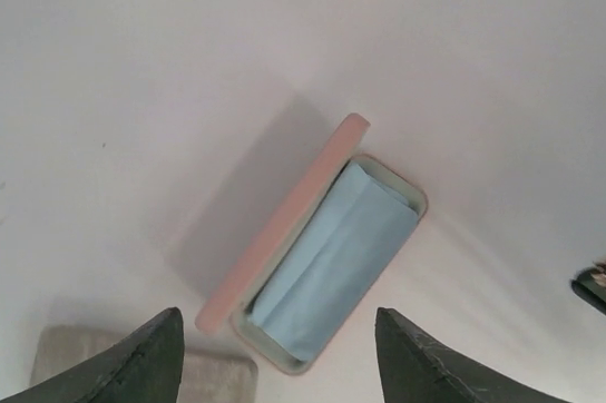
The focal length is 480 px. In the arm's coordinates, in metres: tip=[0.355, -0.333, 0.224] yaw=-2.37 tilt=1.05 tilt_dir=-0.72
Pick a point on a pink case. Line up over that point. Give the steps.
Pink case: pixel (231, 300)
Going straight down, the gripper lands at: (322, 331)
Error right in the image ~ -0.047 m
Error up in the image ~ 0.016 m
Image right, in the arm's axes = (cos(yaw), sin(yaw)) = (cos(-2.37), sin(-2.37)) = (-0.717, -0.697)
Image up, in the arm's axes = (-sin(yaw), cos(yaw)) = (0.697, -0.717)
Move = error right * image right + error up * image up = -0.047 * (-0.717, -0.697) + 0.016 * (0.697, -0.717) = (0.045, 0.021) m
Target = tip + move = (0.355, -0.333) + (0.045, 0.021) = (0.400, -0.312) m
Length of the move = sqrt(0.045**2 + 0.021**2) = 0.050 m
Lined up before moving (within 0.02 m)? 0.050 >= 0.02, so no
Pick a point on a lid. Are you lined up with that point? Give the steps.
Lid: pixel (342, 144)
Going straight down, the gripper lands at: (322, 331)
Error right in the image ~ 0.019 m
Error up in the image ~ 0.106 m
Image right, in the arm's axes = (cos(yaw), sin(yaw)) = (cos(-2.37), sin(-2.37)) = (-0.717, -0.697)
Image up, in the arm's axes = (-sin(yaw), cos(yaw)) = (0.697, -0.717)
Move = error right * image right + error up * image up = 0.019 * (-0.717, -0.697) + 0.106 * (0.697, -0.717) = (0.060, -0.089) m
Target = tip + move = (0.355, -0.333) + (0.060, -0.089) = (0.415, -0.422) m
Length of the move = sqrt(0.060**2 + (-0.089)**2) = 0.107 m
Lined up (within 0.02 m)? 0.107 >= 0.02, so no
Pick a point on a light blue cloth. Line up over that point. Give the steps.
Light blue cloth: pixel (362, 224)
Going straight down, the gripper lands at: (322, 331)
Error right in the image ~ 0.031 m
Error up in the image ~ 0.078 m
Image right, in the arm's axes = (cos(yaw), sin(yaw)) = (cos(-2.37), sin(-2.37)) = (-0.717, -0.697)
Image up, in the arm's axes = (-sin(yaw), cos(yaw)) = (0.697, -0.717)
Move = error right * image right + error up * image up = 0.031 * (-0.717, -0.697) + 0.078 * (0.697, -0.717) = (0.032, -0.078) m
Target = tip + move = (0.355, -0.333) + (0.032, -0.078) = (0.387, -0.411) m
Length of the move = sqrt(0.032**2 + (-0.078)**2) = 0.084 m
Lined up before moving (within 0.02 m)? 0.084 >= 0.02, so no
